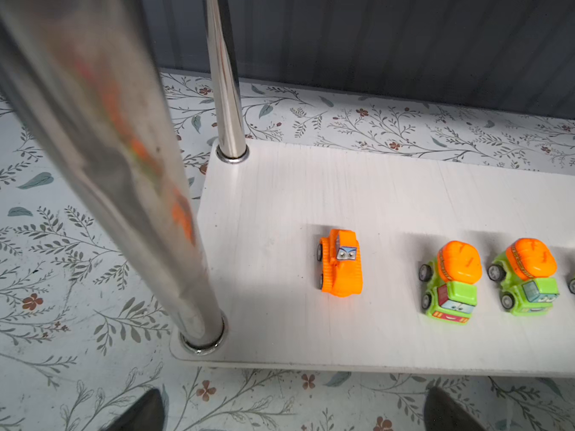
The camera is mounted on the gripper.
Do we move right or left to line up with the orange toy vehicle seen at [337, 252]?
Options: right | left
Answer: right
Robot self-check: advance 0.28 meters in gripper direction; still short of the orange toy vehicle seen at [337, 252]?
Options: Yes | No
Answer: No
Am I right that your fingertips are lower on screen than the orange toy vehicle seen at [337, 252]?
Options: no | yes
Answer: yes
